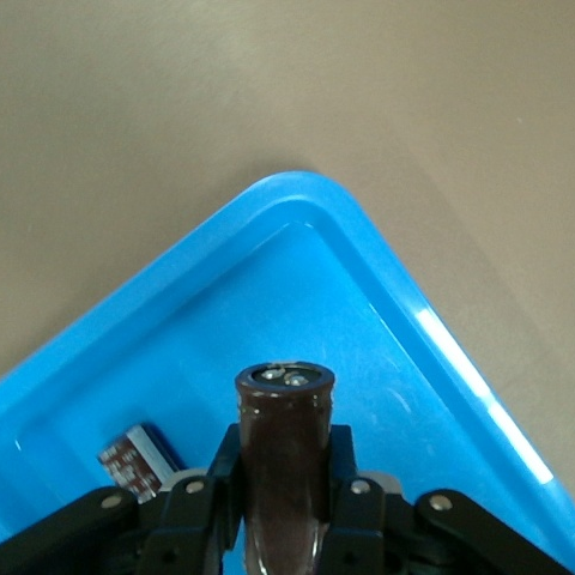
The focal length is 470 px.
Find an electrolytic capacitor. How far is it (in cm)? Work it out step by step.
Location: (286, 461)
Endpoints: (244, 468), (327, 468)
Size in pixels = 327 - 244 = 83 px
Real size ≈ 2.3 cm
Depth = focal length · real size / size in pixels = 470 · 2.3 / 83 = 13.0 cm
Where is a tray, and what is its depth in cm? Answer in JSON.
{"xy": [434, 349], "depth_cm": 23.1}
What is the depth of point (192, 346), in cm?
26.1
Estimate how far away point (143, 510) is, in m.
0.115
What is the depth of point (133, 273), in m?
0.259
